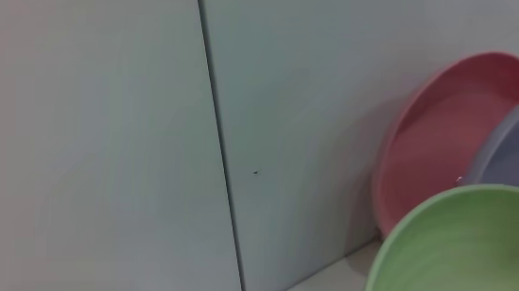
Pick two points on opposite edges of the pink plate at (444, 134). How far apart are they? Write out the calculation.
Real size ≈ 17.3 cm
Edge pixels: (377, 223), (499, 53)
Size in pixels = sqrt((499 - 377)^2 + (223 - 53)^2) = 209 px
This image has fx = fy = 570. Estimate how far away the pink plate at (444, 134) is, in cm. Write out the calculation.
Depth = focal length * real size / size in pixels = 570 * 17.3 / 209 = 47.2 cm
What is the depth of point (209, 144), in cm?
42.1
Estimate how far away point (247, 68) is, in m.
0.415
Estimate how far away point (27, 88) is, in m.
0.336
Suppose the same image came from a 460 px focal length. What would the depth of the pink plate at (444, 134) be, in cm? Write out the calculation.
Depth = focal length * real size / size in pixels = 460 * 17.3 / 209 = 38.1 cm
